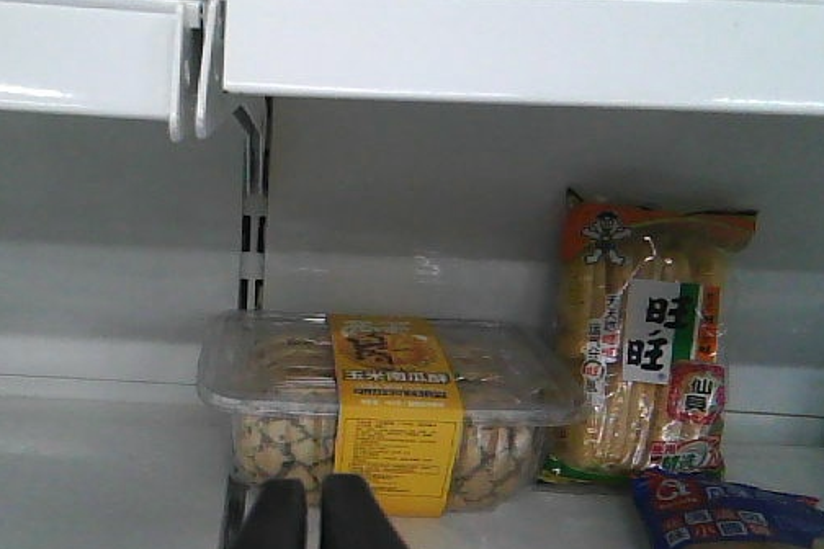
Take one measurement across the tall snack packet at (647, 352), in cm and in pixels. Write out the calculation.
True span: about 18.0 cm
Edges: (637, 471), (661, 211)
Apparent span = sqrt((661 - 637)^2 + (471 - 211)^2) = 261 px
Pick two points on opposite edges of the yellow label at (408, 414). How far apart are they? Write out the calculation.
True span: about 7.2 cm
Edges: (338, 417), (462, 412)
Apparent span = sqrt((462 - 338)^2 + (417 - 412)^2) = 124 px
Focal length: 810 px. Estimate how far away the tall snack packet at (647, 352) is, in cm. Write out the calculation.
Distance = focal length * true span / apparent span = 810 * 18.0 / 261 = 55.9 cm
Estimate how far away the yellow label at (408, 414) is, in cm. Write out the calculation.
Distance = focal length * true span / apparent span = 810 * 7.2 / 124 = 47.0 cm
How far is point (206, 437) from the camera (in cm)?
60.9
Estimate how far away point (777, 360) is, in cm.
63.0
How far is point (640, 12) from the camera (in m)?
0.206
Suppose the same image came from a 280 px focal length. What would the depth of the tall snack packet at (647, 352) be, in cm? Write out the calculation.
Distance = focal length * true span / apparent span = 280 * 18.0 / 261 = 19.3 cm
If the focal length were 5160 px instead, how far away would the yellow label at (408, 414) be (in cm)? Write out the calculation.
Distance = focal length * true span / apparent span = 5160 * 7.2 / 124 = 299.6 cm
